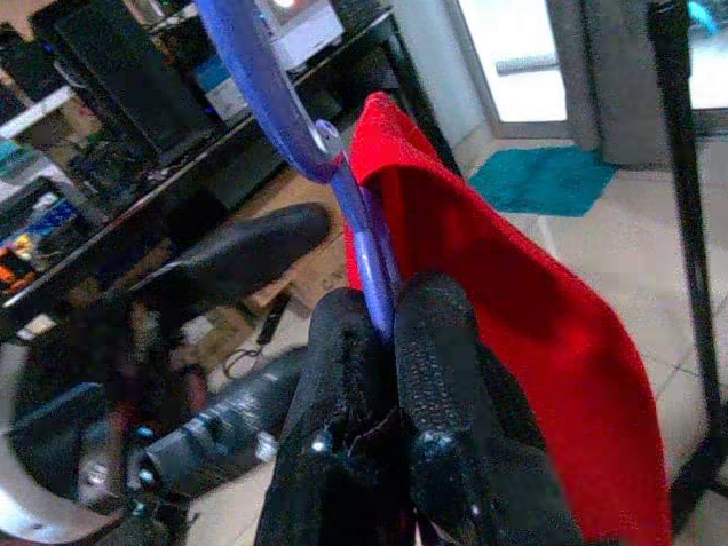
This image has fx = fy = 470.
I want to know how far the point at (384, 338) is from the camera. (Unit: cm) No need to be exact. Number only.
8

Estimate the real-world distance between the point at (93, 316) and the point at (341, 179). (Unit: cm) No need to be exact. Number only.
10

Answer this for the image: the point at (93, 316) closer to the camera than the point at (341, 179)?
No

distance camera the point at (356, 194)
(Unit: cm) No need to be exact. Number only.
8

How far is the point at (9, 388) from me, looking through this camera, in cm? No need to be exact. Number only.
12

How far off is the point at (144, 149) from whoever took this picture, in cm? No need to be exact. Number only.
104

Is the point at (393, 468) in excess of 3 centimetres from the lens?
Yes

